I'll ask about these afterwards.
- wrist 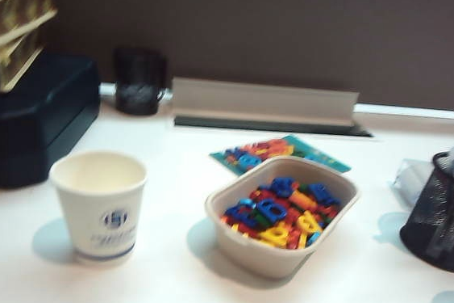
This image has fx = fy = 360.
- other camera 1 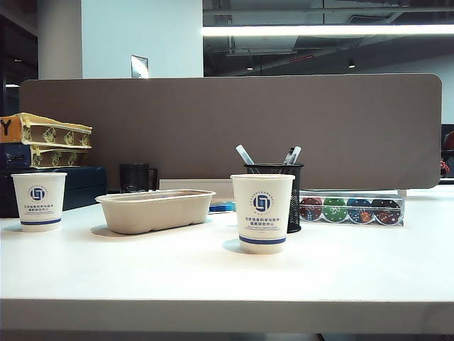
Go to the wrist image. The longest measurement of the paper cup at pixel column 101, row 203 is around 9 cm.
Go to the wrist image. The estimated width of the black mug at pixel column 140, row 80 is 9 cm.
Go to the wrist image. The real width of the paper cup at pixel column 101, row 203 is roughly 6 cm.
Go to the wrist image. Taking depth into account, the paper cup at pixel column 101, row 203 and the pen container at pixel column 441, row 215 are 33 cm apart.
